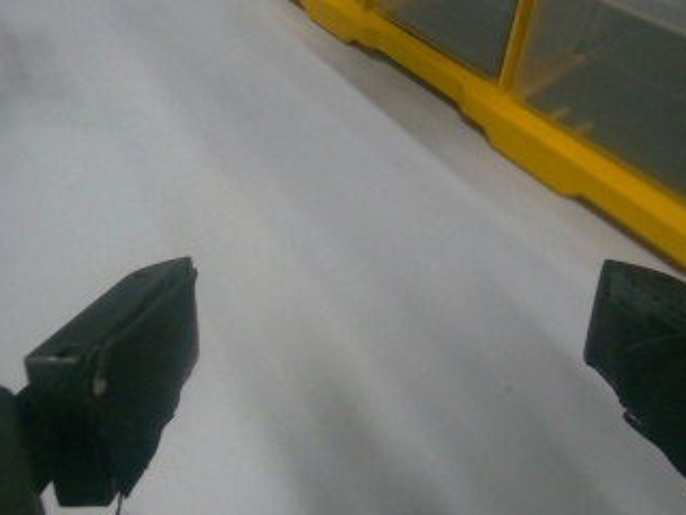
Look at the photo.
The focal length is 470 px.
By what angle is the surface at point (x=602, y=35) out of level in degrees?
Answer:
88 degrees.
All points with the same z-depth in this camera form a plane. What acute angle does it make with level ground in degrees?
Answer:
36 degrees.
